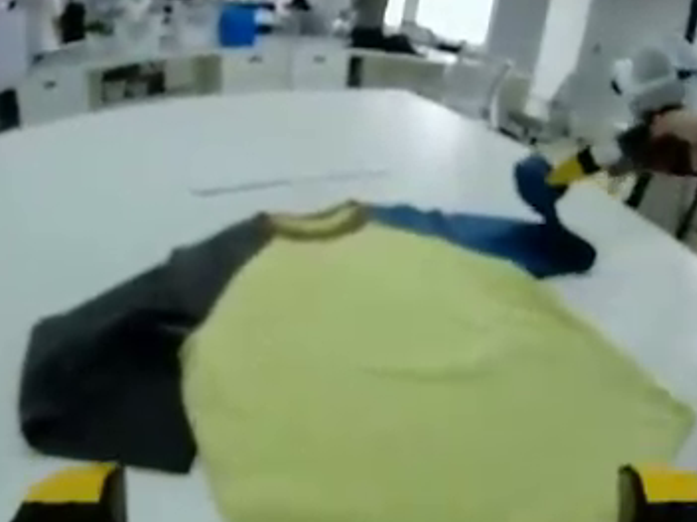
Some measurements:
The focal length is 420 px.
**In terms of depth, which comes first from the camera: pixel column 320, row 92 or pixel column 66, row 243?**
pixel column 66, row 243

**In terms of depth, which comes first from the camera: pixel column 461, row 243 or pixel column 602, row 489?**
pixel column 602, row 489

**In terms of depth, which comes first from the camera: pixel column 352, row 223 or pixel column 632, row 403?**
pixel column 632, row 403

**Could you estimate how far pixel column 620, row 362 is from the camera?**
331 millimeters

**how far pixel column 461, row 243 from pixel column 632, row 403**
260 millimeters

